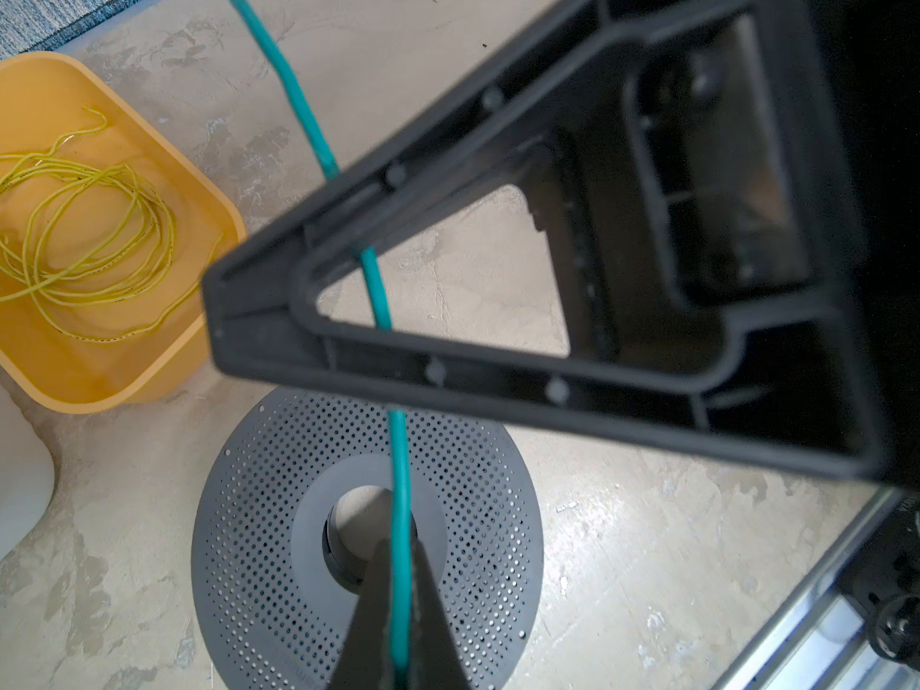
[request] To measure how far the grey perforated spool near [308, 446] is from the gripper, holding the tape's zero end at the gripper, which way would the tape run as seen from the camera, right or left?
[reply] left
[request] If the gripper moved sideways into the grey perforated spool near [308, 446], which side of the gripper, left or right, would trail behind the contact, as the camera sees it?
[reply] right
